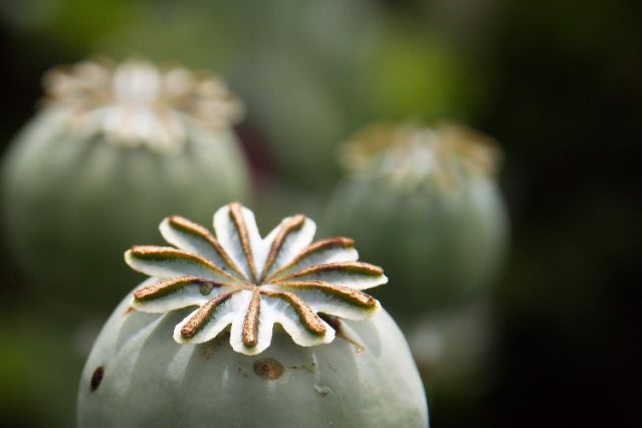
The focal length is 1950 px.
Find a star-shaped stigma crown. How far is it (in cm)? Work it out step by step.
Position in the image: (253, 280)
Edge pixels: (127, 262), (384, 282)
Size in the image = √((384 − 127)² + (282 − 262)²) = 258 px
True size ≈ 3.0 cm
Depth = focal length × true size / size in the image = 1950 × 3.0 / 258 = 22.7 cm
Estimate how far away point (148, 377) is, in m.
0.22
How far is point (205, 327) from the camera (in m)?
0.22
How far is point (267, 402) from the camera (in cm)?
21.6
